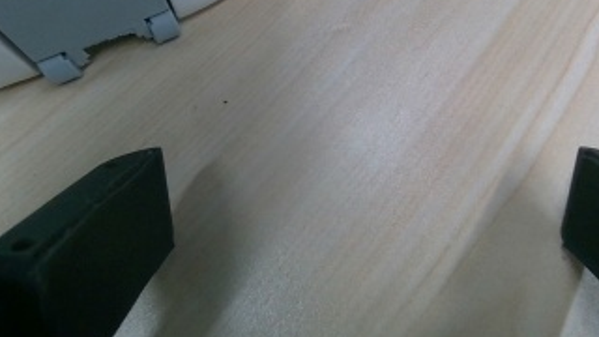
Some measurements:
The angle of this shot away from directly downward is 23 degrees.
